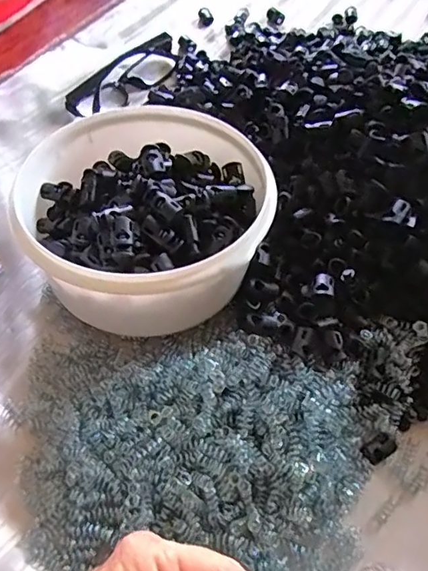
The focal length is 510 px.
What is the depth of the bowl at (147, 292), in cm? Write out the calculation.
Edge pixels: (8, 217), (274, 217)
Actual size ~ 18.4 cm
Size in pixels = 274 - 8 = 266 px
Depth = focal length * actual size / size in pixels = 510 * 18.4 / 266 = 35.3 cm
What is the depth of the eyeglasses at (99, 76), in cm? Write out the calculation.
Edge pixels: (66, 109), (171, 36)
Actual size ~ 12.0 cm
Size in pixels = sqrt((171 - 66)**2 + (109 - 36)**2) = 128 px
Depth = focal length * actual size / size in pixels = 510 * 12.0 / 128 = 47.8 cm
